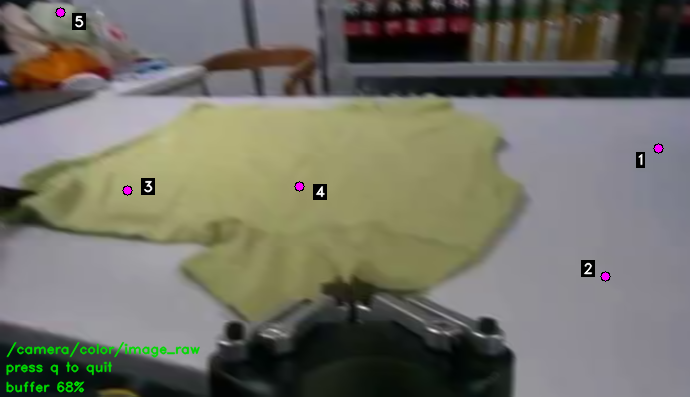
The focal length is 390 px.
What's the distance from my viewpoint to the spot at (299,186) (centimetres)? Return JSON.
{"value_cm": 40.0}
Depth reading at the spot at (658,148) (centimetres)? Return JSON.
{"value_cm": 43.3}
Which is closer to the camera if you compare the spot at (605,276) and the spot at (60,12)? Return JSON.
{"value": "spot at (605,276)"}
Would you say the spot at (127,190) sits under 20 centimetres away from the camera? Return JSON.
{"value": false}
